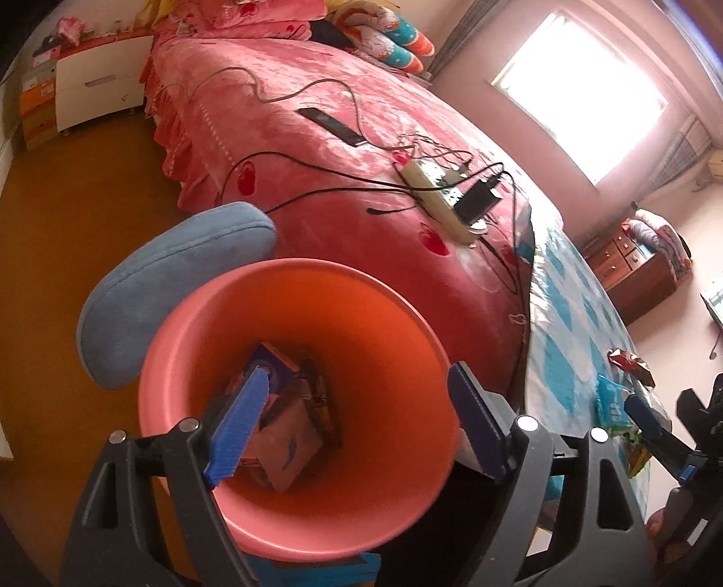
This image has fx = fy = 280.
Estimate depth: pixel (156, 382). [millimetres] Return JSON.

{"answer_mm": 113}

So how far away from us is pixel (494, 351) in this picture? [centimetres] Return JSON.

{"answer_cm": 29.6}

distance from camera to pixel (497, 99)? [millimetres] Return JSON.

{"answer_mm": 1958}

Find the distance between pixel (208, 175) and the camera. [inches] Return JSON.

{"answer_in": 18.2}

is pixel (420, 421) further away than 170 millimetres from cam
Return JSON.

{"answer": true}

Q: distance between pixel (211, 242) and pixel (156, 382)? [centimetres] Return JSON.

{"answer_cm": 14.7}

